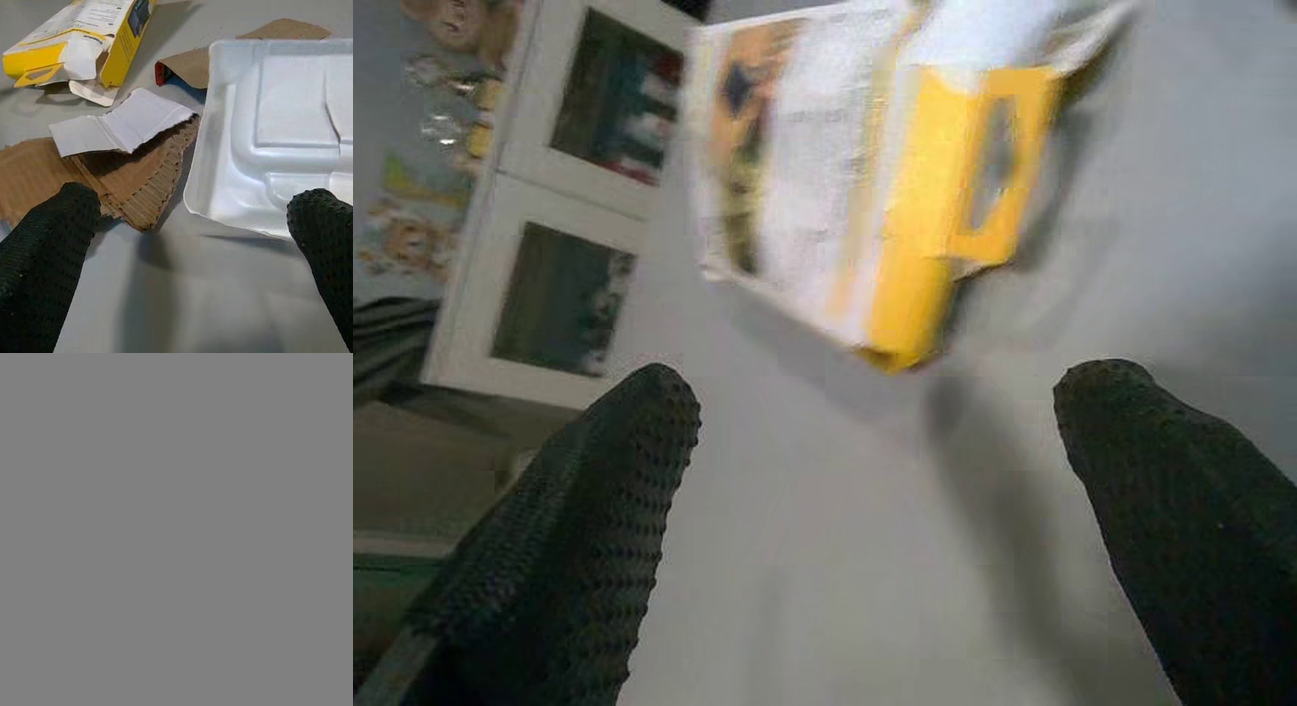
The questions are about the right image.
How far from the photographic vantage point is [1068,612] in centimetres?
11.6

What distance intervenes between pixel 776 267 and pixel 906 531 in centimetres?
9.4

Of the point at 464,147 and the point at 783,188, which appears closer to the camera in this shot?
the point at 783,188

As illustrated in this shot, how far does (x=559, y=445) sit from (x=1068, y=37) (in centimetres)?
14.4

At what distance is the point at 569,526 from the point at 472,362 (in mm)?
1021

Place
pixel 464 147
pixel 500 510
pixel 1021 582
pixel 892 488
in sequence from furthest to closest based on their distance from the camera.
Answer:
pixel 464 147 → pixel 892 488 → pixel 1021 582 → pixel 500 510

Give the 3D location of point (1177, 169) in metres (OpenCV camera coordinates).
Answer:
(0.069, -0.036, 0.117)

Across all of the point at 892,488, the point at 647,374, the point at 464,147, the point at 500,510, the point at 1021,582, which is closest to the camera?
the point at 500,510

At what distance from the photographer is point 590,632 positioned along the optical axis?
66 millimetres

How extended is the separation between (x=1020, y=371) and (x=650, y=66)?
1053 mm

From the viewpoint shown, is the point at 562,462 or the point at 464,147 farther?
the point at 464,147

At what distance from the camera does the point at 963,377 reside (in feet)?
0.52

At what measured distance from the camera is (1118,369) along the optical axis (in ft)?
0.28

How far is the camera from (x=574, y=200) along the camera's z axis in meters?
0.95

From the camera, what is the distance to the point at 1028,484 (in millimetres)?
131

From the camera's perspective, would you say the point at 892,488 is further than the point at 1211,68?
Yes

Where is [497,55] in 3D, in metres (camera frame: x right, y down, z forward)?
(-0.604, -0.541, 1.083)

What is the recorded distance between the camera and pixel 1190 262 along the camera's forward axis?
0.11 m

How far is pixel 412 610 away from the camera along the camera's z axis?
55mm

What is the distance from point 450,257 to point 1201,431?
127.9 cm

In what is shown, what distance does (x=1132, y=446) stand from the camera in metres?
0.08

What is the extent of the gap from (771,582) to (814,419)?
0.06 m

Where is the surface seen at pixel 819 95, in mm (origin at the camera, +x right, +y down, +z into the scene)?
(-2, -77, 178)
